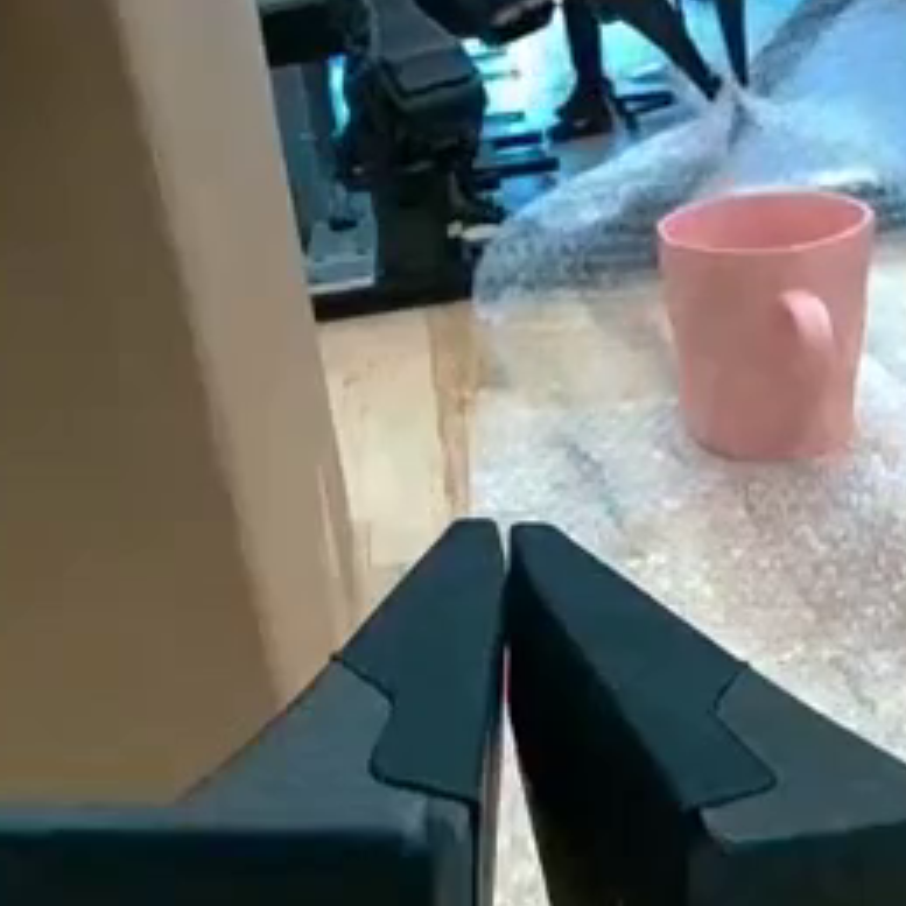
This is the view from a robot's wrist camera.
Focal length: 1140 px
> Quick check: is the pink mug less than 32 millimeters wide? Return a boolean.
False
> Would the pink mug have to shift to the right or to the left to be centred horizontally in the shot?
left
